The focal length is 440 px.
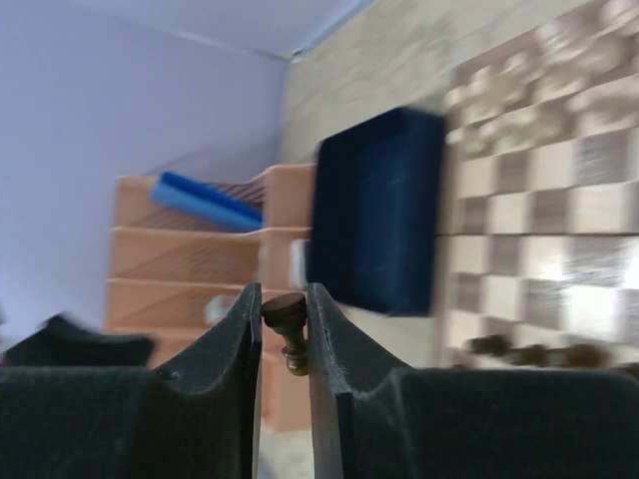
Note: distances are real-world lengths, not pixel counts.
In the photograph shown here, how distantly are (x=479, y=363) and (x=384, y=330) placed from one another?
0.504 ft

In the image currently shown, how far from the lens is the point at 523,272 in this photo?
29.5cm

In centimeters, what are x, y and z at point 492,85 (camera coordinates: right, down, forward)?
(12.8, -11.4, 33.1)

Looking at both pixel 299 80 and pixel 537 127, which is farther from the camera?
pixel 299 80

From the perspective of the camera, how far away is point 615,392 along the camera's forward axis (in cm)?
3.4

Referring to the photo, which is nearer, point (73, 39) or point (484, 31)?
point (484, 31)

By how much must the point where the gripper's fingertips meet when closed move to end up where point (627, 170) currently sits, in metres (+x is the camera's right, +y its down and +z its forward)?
(0.178, -0.055, 0.096)

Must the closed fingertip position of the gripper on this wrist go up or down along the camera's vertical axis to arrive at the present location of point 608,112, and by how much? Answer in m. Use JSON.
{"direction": "up", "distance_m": 0.090}

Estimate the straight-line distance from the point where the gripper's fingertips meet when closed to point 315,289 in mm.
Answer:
19

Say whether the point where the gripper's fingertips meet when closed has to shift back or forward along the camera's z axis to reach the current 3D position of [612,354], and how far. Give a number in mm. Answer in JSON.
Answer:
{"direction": "forward", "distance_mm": 92}

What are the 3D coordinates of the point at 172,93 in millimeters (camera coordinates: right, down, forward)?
(-263, -260, 758)

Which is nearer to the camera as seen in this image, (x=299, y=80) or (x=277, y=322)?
(x=277, y=322)

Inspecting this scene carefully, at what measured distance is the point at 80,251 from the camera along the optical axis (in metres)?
0.700

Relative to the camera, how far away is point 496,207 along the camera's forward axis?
1.052 feet

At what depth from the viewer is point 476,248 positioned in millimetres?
333

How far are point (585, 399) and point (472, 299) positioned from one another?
1.029 ft

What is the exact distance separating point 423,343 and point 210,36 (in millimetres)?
652

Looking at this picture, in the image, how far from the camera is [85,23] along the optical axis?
690 mm

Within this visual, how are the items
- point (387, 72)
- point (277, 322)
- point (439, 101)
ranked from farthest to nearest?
point (387, 72), point (439, 101), point (277, 322)

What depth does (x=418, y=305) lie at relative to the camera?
369mm

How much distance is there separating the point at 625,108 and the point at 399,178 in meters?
0.233

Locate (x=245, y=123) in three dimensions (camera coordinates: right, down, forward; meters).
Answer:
(-0.142, -0.221, 0.820)

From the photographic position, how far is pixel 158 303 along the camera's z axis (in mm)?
715

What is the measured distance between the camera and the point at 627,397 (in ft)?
0.112

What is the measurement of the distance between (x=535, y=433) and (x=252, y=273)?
2.587 feet

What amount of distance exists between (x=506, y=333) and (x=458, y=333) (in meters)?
0.044

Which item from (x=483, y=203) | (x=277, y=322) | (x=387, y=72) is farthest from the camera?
(x=387, y=72)
